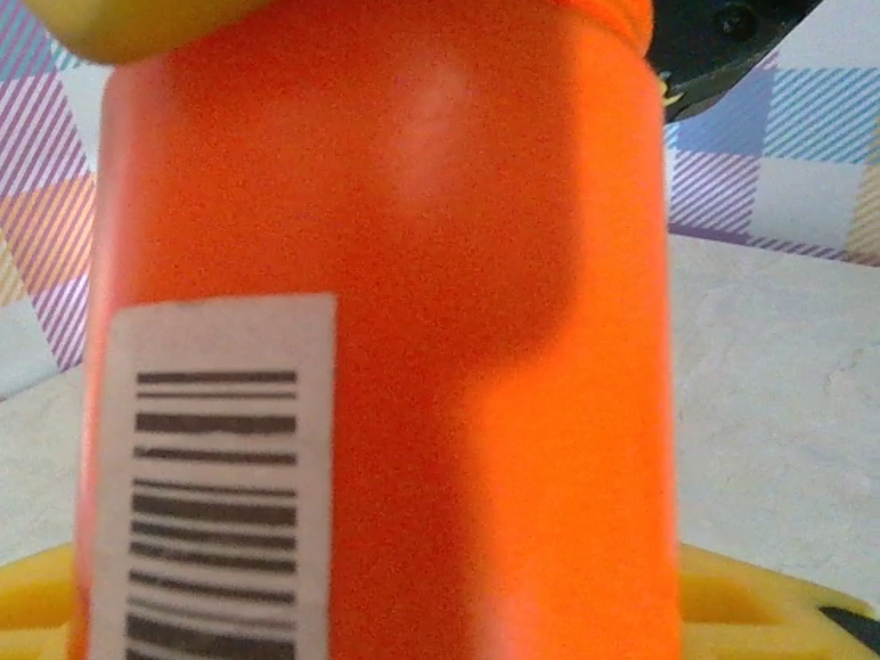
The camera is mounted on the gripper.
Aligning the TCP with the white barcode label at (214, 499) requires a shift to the left.
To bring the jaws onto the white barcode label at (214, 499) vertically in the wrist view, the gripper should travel 1.4 inches up.
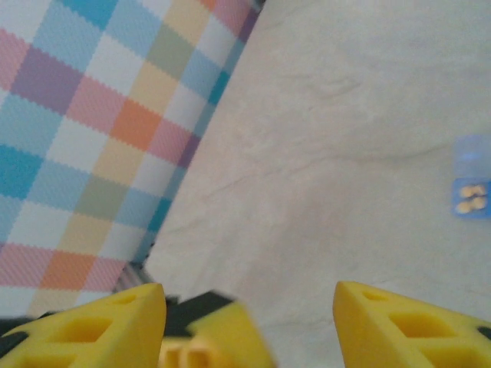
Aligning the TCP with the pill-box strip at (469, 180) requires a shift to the right.
